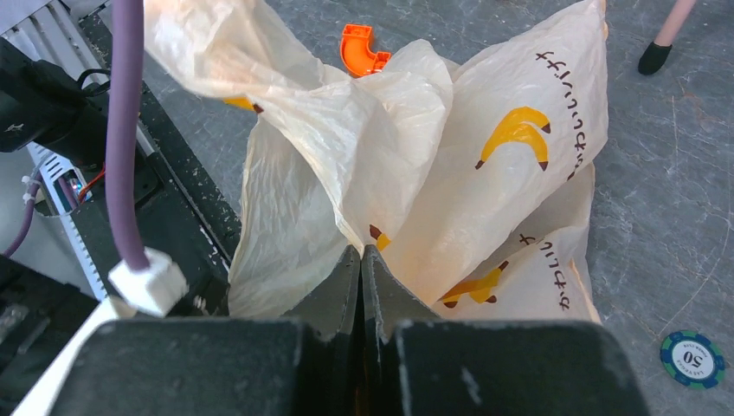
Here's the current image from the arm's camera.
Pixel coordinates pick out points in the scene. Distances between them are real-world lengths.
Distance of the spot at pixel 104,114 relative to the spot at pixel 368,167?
approximately 44.1 centimeters
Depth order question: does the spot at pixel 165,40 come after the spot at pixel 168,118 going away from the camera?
no
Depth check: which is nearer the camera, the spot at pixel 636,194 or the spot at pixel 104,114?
the spot at pixel 636,194
